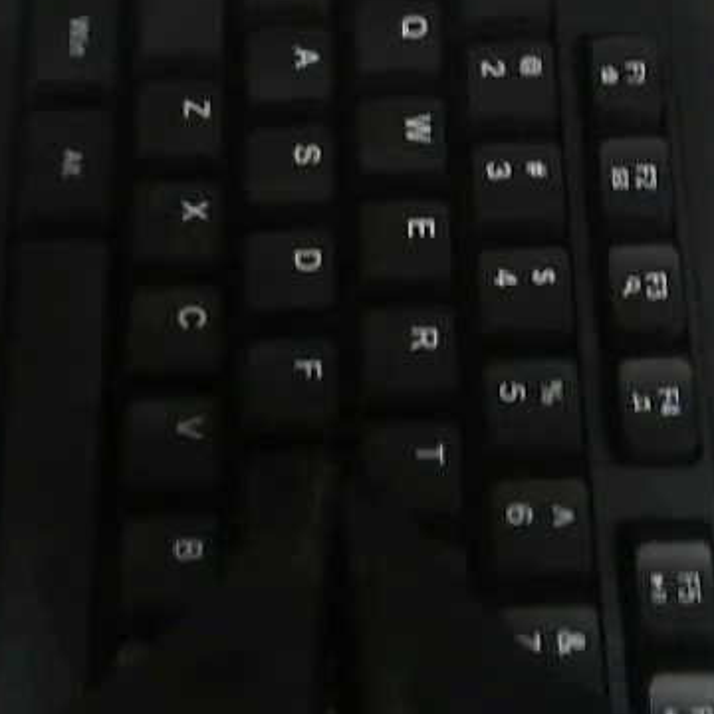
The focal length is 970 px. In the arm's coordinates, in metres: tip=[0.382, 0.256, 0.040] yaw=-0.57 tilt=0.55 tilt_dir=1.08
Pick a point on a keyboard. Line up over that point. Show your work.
Keyboard: at (359, 177)
Spot straight below the gripper: (338, 583)
Error right in the image ≈ 0.003 m
Error up in the image ≈ 0.065 m
Image right, in the arm's axes = (cos(yaw), sin(yaw)) = (cos(-0.57), sin(-0.57)) = (0.842, -0.540)
Image up, in the arm's axes = (-sin(yaw), cos(yaw)) = (0.540, 0.842)
Move = error right · image right + error up · image up = 0.003 · (0.842, -0.540) + 0.065 · (0.540, 0.842) = (0.038, 0.053) m
New position = tip + move = (0.382, 0.256) + (0.038, 0.053) = (0.420, 0.309) m
Distance to move = √(0.038² + 0.053²) = 0.065 m
Lined up before the move (within 0.02 m)? 0.065 ≥ 0.02, so no
